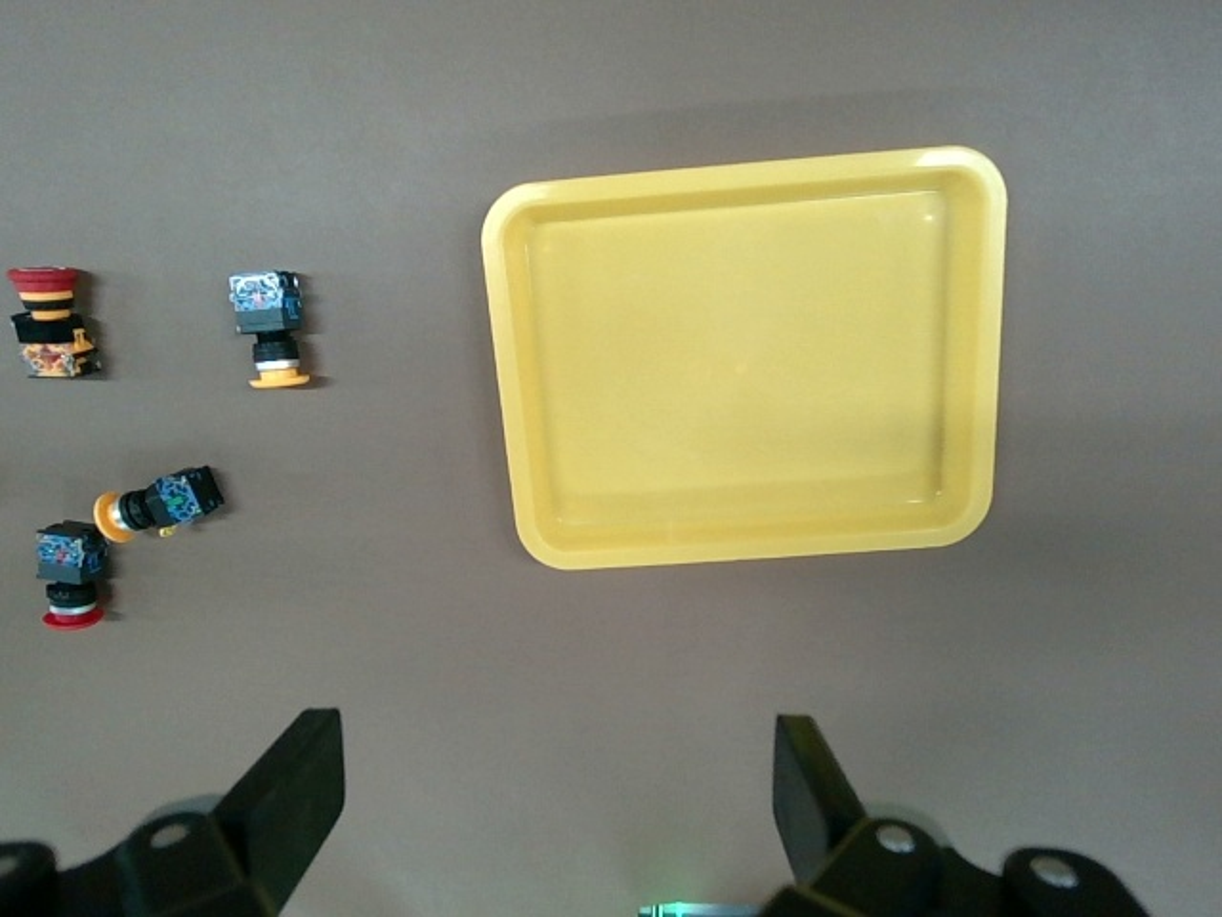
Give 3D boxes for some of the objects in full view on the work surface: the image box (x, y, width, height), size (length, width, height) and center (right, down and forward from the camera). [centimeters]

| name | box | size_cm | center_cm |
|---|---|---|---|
| blue black toy figure | [229, 271, 80, 119] | [7.5, 3.9, 2.8] | [-23.4, -8.9, 51.1] |
| yellow plastic tray | [483, 147, 523, 422] | [32.7, 26.0, 3.0] | [8.9, -6.0, 50.1] |
| blue black toy figure | [94, 466, 129, 77] | [9.1, 3.8, 3.4] | [-33.6, 3.5, 54.6] |
| blue black toy figure | [36, 520, 71, 110] | [8.1, 3.6, 3.2] | [-40.8, 8.9, 56.5] |

